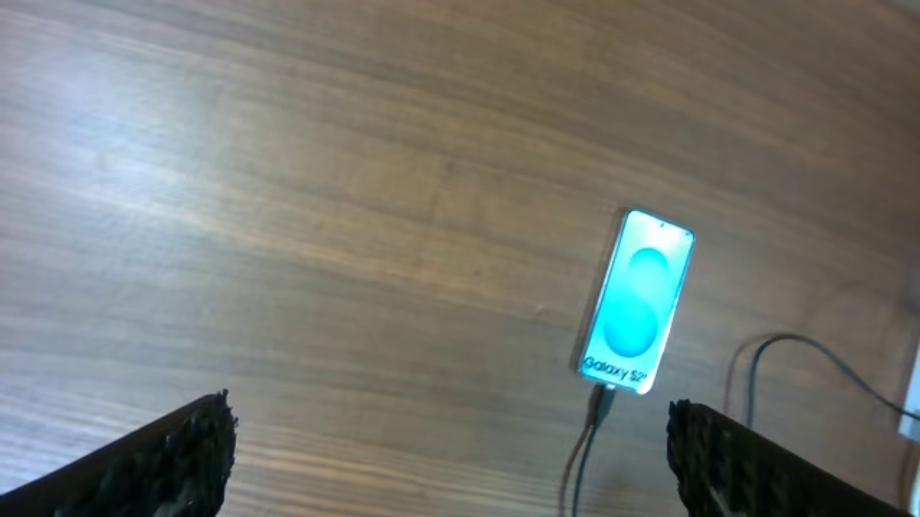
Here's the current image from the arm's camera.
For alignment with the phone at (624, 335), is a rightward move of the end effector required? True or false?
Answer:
True.
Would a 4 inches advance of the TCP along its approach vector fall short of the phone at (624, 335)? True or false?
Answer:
True.
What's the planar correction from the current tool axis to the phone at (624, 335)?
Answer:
5.4 inches right and 6.1 inches down.
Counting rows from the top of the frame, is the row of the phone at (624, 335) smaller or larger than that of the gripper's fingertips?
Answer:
Smaller.
